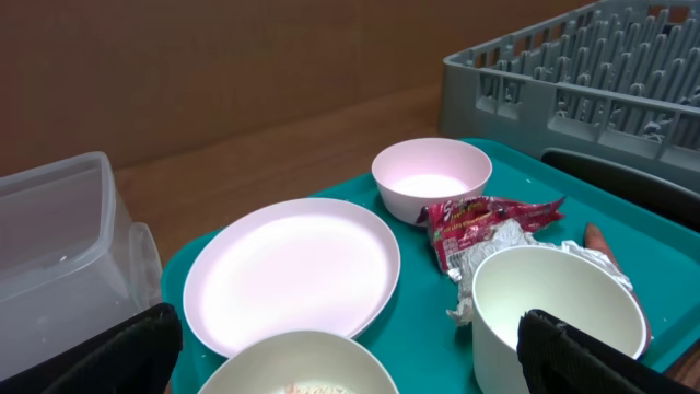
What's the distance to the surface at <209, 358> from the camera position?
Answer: 10.5 inches.
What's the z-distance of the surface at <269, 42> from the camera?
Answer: 21.7 inches.
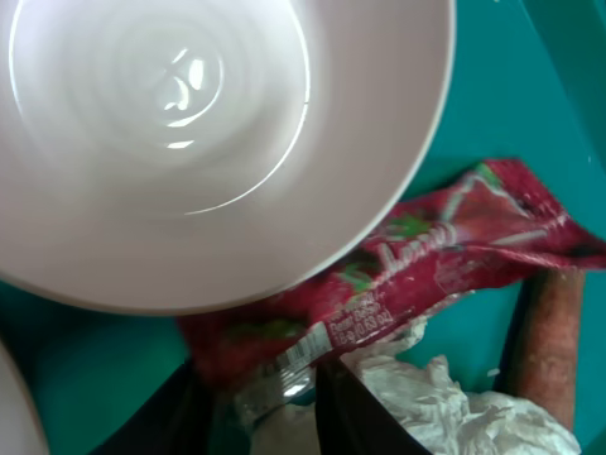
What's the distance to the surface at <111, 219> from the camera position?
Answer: 4.0 inches.
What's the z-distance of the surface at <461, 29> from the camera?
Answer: 5.9 inches.
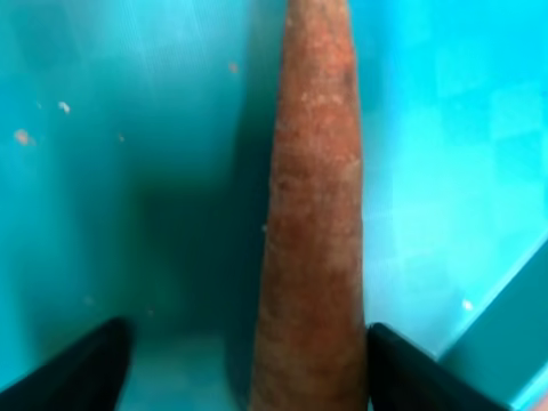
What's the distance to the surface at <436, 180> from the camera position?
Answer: 3.7 inches.
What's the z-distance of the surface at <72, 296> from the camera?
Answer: 3.6 inches.
